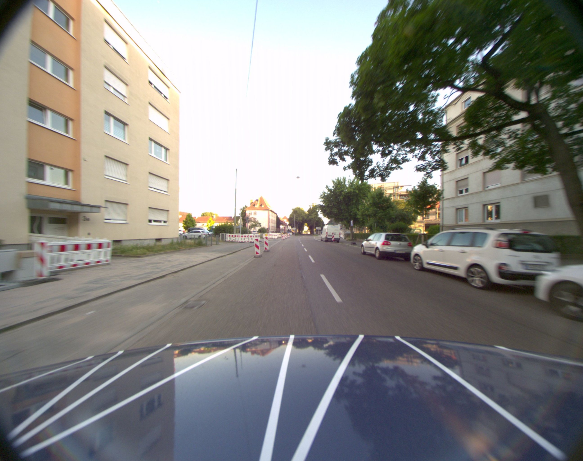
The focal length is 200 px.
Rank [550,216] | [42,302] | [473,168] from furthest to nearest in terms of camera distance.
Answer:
[473,168] → [550,216] → [42,302]

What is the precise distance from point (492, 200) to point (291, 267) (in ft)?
66.5

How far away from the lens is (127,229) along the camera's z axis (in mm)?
14194

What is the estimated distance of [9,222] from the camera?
8563mm

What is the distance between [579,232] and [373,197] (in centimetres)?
1640

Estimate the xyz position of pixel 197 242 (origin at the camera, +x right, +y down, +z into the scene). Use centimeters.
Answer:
(-904, 91, 1941)

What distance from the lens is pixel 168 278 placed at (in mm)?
7320

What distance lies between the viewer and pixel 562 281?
11.8ft

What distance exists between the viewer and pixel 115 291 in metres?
5.64

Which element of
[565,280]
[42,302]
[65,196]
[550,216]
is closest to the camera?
[565,280]

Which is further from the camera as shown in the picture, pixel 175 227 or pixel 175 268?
pixel 175 227

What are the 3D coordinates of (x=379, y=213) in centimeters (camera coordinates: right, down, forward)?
(963, -217, 2270)

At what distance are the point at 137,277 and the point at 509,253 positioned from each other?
11.0m

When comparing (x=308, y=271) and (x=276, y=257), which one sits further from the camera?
(x=276, y=257)

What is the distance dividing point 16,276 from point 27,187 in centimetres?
629

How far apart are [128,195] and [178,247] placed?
492cm

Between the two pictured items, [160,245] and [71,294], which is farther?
[160,245]

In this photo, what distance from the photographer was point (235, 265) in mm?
10337

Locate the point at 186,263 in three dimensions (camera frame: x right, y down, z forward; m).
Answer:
(-5.33, 1.55, 10.29)

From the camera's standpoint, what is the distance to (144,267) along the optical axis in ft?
30.1

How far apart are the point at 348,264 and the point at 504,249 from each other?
5699 mm

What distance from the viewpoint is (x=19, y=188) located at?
348 inches

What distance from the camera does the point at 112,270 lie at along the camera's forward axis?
27.9ft
